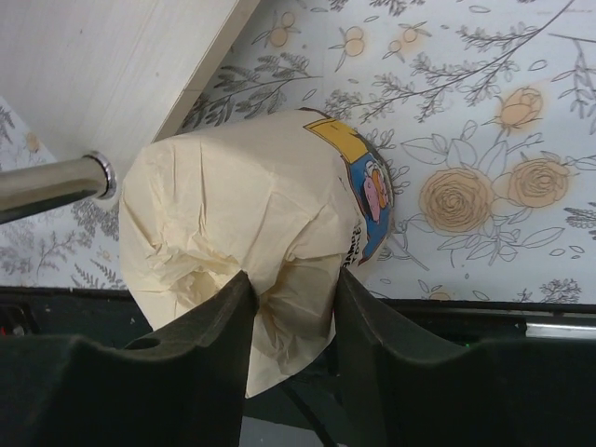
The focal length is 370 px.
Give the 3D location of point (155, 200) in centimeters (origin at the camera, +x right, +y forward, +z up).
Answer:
(-5.6, 14.2, 1.0)

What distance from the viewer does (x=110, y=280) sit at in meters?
0.366

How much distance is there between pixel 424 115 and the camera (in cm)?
20.0

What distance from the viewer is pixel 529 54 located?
0.566ft

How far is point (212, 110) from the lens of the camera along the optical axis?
0.253 m

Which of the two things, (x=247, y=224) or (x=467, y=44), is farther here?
(x=467, y=44)

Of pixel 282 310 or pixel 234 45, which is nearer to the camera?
pixel 282 310

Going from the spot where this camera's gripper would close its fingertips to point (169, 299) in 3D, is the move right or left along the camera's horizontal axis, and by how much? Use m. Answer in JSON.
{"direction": "left", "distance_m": 0.055}

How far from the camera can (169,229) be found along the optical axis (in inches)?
5.53

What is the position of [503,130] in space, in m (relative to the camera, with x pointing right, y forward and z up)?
(0.106, 0.187, 0.050)

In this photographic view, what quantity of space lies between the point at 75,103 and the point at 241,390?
0.198 meters

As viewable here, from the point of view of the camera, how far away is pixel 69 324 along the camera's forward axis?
42.9 cm

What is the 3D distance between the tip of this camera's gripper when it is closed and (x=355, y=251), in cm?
2.6

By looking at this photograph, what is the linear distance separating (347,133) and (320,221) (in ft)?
0.263

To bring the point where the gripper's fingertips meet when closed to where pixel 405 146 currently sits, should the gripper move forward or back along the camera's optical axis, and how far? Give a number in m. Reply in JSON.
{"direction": "forward", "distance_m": 0.060}

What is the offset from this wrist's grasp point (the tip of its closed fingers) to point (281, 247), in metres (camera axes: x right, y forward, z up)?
(-0.004, -0.024, 0.012)

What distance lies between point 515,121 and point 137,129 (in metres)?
0.200

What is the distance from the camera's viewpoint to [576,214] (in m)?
0.186

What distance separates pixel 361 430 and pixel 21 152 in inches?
16.26

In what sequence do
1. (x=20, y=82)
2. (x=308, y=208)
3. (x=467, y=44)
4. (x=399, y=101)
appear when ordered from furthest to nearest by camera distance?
(x=20, y=82) > (x=399, y=101) > (x=467, y=44) > (x=308, y=208)

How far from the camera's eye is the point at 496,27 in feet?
0.571

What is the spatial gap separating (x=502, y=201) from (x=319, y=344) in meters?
0.132

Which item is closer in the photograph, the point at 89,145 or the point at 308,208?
the point at 308,208

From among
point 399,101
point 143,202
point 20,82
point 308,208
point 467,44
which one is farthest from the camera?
point 20,82

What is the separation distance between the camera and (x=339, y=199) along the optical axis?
13.0cm

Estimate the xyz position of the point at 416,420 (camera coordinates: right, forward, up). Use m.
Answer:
(0.018, 0.055, -0.029)

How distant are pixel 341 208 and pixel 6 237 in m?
0.458
